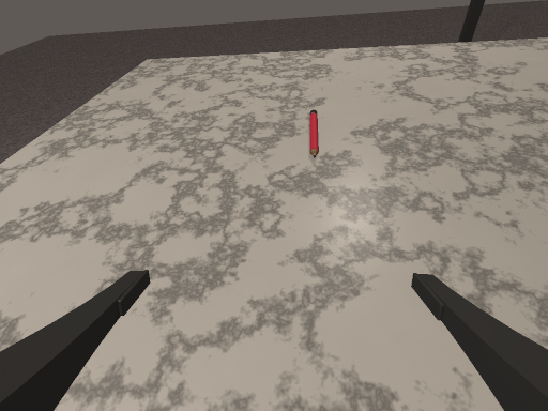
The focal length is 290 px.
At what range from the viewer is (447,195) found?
11.31 inches

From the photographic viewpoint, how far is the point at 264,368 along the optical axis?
186 millimetres

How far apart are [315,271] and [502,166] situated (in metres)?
0.244

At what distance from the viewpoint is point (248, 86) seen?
546mm

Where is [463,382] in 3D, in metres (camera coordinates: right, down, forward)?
(0.112, 0.104, 0.171)

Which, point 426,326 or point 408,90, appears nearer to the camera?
point 426,326

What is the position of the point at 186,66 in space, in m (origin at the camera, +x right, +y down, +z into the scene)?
(-0.200, -0.317, 0.666)

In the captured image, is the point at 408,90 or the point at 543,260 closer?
the point at 543,260

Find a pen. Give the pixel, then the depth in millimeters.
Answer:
[314, 134], 374 millimeters

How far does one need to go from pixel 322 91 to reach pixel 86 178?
38.1 cm

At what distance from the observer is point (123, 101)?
1.789 ft

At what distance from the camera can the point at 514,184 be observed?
0.952 feet

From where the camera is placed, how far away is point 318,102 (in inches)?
18.45

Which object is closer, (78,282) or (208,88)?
(78,282)

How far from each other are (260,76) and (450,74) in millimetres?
341

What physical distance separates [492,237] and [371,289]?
120 millimetres

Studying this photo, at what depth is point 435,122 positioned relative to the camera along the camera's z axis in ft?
1.282

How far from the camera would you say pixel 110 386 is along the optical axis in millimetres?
186
